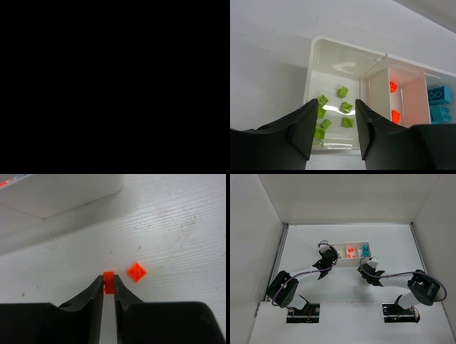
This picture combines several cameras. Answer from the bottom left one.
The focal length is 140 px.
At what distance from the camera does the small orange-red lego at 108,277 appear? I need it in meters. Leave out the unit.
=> 0.149
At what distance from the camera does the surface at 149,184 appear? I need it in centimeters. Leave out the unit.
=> 15.0
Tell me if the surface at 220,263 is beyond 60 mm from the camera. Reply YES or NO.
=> YES
